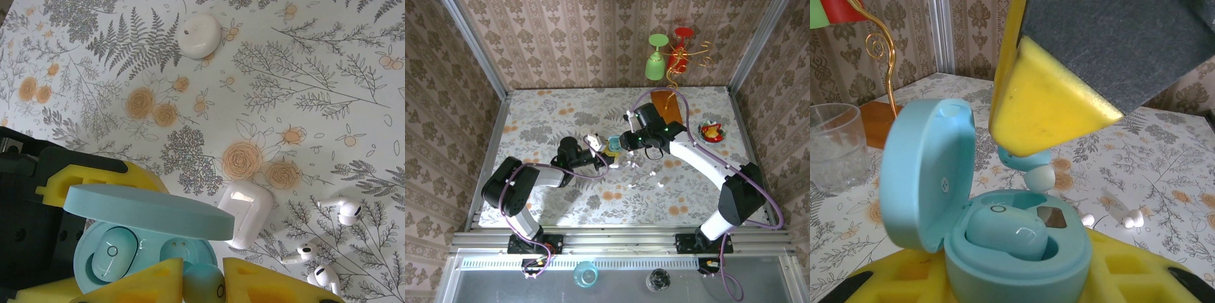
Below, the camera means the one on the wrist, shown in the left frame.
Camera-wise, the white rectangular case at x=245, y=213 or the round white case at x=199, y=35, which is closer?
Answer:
The white rectangular case
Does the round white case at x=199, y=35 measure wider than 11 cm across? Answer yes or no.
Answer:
No
